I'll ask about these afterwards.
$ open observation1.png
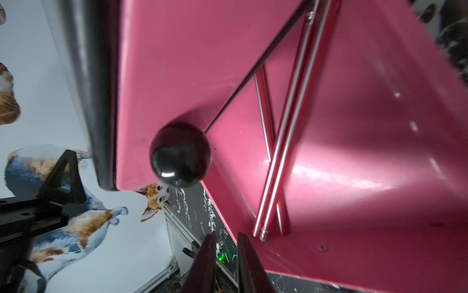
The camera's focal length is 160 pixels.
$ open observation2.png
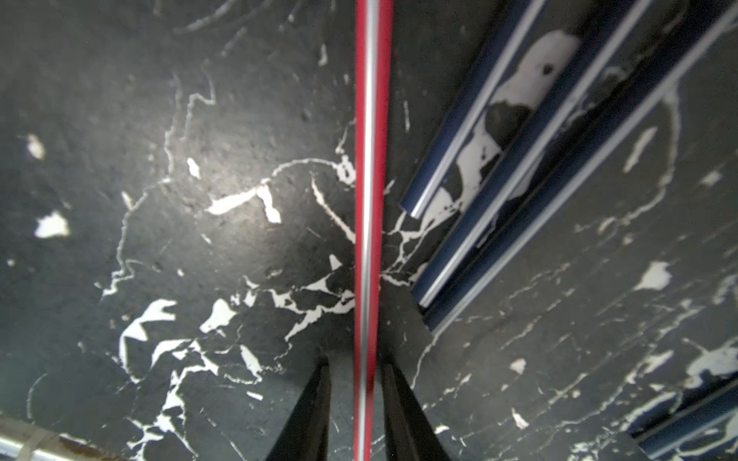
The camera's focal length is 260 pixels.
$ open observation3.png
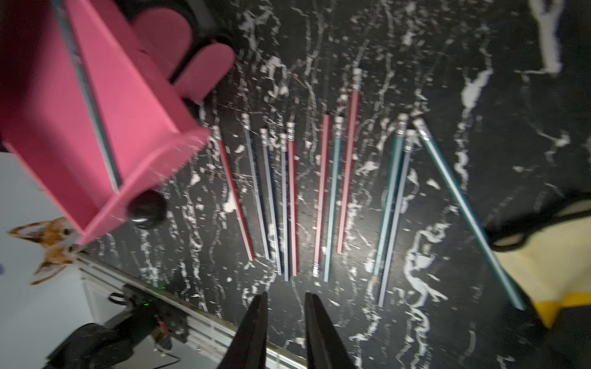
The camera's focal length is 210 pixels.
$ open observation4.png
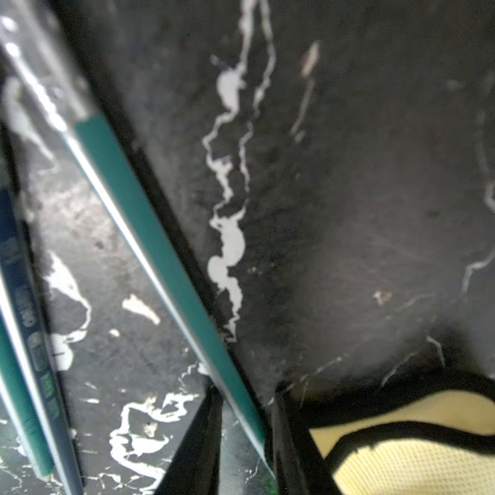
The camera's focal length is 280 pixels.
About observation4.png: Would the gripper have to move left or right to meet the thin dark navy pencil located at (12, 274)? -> left
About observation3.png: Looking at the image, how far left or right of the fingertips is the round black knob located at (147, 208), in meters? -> 0.112 metres to the left
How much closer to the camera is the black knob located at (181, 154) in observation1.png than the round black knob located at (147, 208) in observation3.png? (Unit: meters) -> 0.091 metres
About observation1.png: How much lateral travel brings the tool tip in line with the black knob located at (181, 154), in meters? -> 0.021 metres to the left
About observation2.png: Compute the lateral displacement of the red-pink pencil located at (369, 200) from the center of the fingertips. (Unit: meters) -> 0.002 metres to the right
